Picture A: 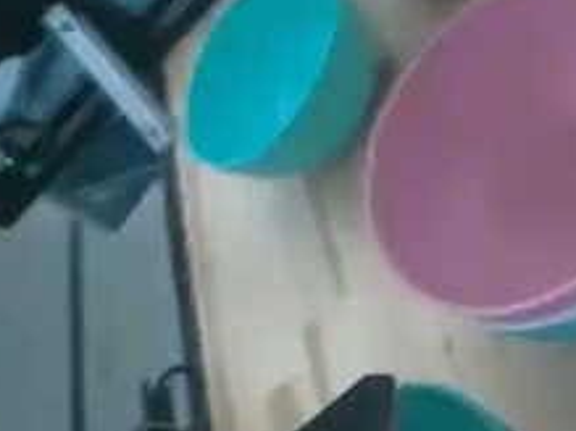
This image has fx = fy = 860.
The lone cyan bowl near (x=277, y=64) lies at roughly 0.621 metres from the camera.
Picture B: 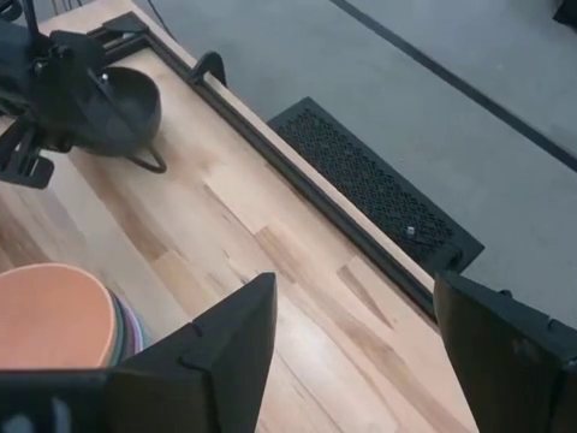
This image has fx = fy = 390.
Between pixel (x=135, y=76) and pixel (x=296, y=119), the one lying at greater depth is pixel (x=296, y=119).
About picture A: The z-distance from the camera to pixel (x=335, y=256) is 0.554 metres.
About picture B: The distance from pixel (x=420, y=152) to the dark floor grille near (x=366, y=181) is 0.926 metres.
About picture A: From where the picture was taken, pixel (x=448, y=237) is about 0.369 metres away.
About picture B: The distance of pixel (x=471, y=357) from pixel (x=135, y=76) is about 0.628 metres.
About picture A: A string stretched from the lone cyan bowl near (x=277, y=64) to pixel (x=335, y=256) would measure 0.154 metres.
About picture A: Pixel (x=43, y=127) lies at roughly 0.968 metres from the camera.
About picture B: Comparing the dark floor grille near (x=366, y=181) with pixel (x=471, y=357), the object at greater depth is the dark floor grille near (x=366, y=181).
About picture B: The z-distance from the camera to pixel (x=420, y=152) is 1.733 metres.
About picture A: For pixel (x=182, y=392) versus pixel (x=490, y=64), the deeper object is pixel (x=182, y=392).
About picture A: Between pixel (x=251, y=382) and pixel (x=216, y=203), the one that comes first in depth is pixel (x=251, y=382).
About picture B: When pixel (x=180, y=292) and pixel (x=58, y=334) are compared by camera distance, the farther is pixel (x=180, y=292).
